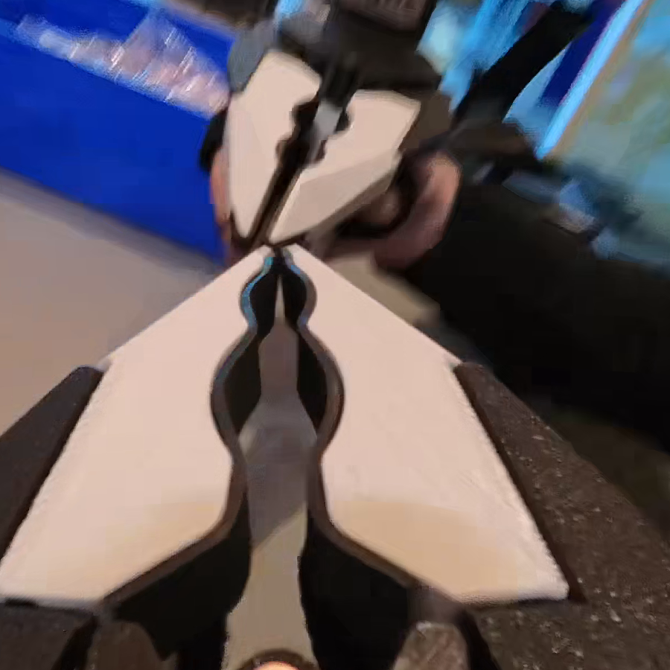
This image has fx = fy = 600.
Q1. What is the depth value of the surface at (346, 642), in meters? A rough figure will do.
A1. 0.24 meters

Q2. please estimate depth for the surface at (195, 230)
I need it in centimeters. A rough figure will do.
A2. 41 centimeters

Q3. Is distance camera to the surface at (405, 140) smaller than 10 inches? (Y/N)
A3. Y

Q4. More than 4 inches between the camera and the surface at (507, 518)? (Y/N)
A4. N

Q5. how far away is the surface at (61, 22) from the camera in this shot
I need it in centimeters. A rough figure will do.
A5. 52 centimeters

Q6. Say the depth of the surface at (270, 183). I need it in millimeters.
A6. 179 millimeters

